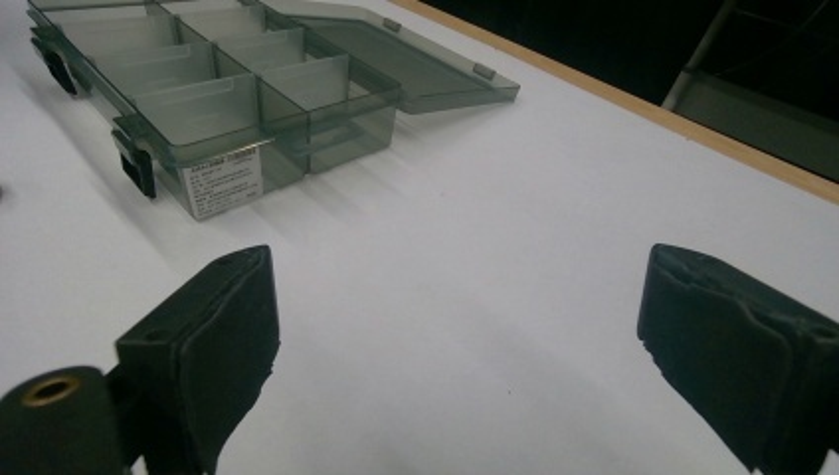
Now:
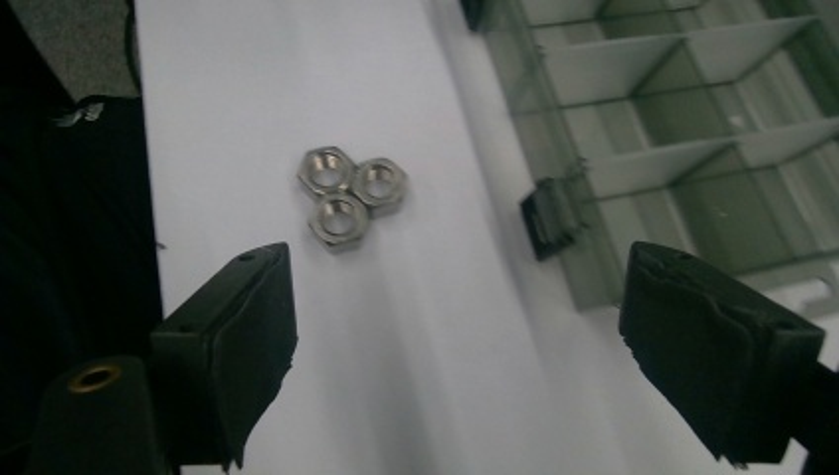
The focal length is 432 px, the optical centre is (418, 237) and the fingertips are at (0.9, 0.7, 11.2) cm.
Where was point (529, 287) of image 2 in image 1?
[150, 221]
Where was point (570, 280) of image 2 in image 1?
[181, 200]
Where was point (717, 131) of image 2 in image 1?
[240, 72]
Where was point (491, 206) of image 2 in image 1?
[102, 181]
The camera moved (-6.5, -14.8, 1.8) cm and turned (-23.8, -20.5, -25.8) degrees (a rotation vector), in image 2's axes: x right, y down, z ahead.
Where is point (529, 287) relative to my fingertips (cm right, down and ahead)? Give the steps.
In image 1: (150, 221)
Lens distortion: small
Without the rotation = (150, 221) rotated by (23.8, 20.5, 25.8) degrees = (378, -41)
Disparity in y = -41 - 287 = -328 px
Pixels from centre = -41 - 237 = -278 px
Depth = (focal length * move down - pixels from centre * move ahead) / disparity = (432 * (-14.8) - (-278) * 1.8) / (-328) = (-6393.6 - (-500.4)) / (-328) = -5893.2 / (-328) = 18.0 cm
Right of the camera = (x - centre x) * depth / focal length = (529 - 418) * 18.0 / 432 = 4.6 cm
Down from the camera = (y - centre y) * depth / focal length = (287 - 237) * 18.0 / 432 = 2.1 cm
Offset = (right, down, depth) - fingertips = (4.6, 2.1, 18.0) - (0.9, 0.7, 11.2) = (3.7, 1.4, 6.8) cm
Between the fingers? no
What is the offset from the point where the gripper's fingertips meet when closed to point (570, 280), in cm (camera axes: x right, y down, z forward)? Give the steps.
In image 1: (181, 200)
Lens distortion: small
Without the rotation = (181, 200) rotated by (23.8, 20.5, 25.8) degrees = (412, -55)
Disparity in y = -55 - 280 = -335 px
Pixels from centre = -55 - 237 = -292 px
Depth = (focal length * move down - pixels from centre * move ahead) / disparity = (432 * (-14.8) - (-292) * 1.8) / (-335) = (-6393.6 - (-525.6)) / (-335) = -5868 / (-335) = 17.5 cm
Right of the camera = (x - centre x) * depth / focal length = (570 - 418) * 17.5 / 432 = 6.2 cm
Down from the camera = (y - centre y) * depth / focal length = (280 - 237) * 17.5 / 432 = 1.7 cm
Offset = (right, down, depth) - fingertips = (6.2, 1.7, 17.5) - (0.9, 0.7, 11.2) = (5.3, 1.0, 6.3) cm
Between the fingers? no
